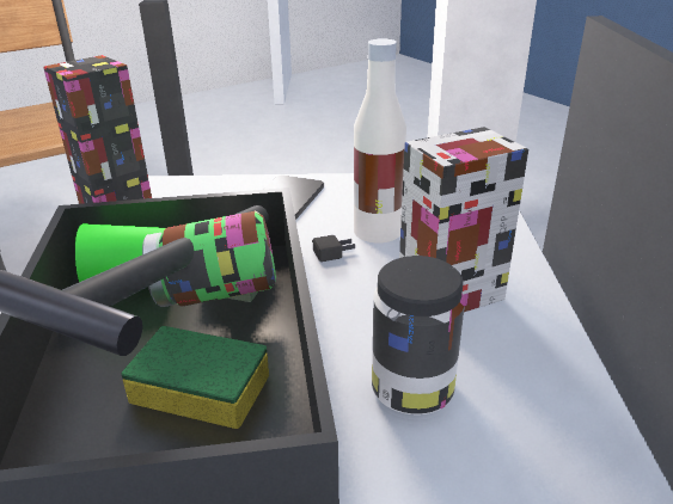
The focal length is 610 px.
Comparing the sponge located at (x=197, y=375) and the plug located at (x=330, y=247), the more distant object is the plug.
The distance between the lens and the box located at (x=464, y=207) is 55 centimetres.
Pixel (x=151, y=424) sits 50 centimetres from the camera.
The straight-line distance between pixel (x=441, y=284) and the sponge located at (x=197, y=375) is 21 centimetres.
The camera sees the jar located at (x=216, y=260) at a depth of 53 centimetres.
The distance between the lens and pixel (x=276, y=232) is 73 centimetres.
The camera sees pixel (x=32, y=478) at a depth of 37 centimetres.
